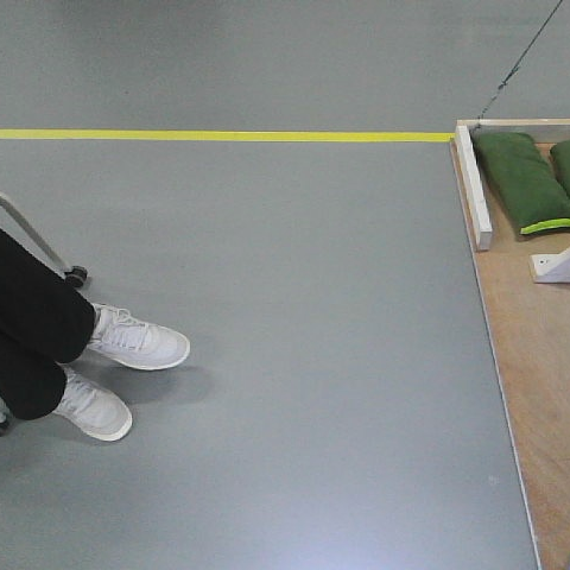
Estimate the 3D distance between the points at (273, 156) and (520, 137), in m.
0.848
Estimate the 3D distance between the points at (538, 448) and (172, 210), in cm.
129.2
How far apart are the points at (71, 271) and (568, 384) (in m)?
1.373
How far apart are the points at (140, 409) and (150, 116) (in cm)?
120.3
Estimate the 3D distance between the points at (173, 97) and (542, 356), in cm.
168.2
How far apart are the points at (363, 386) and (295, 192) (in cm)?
75.7
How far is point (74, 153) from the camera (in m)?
2.097
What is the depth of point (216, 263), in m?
1.718
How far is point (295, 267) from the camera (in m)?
1.717
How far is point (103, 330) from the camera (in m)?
1.302
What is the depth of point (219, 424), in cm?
140.2
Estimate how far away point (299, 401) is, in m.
1.437
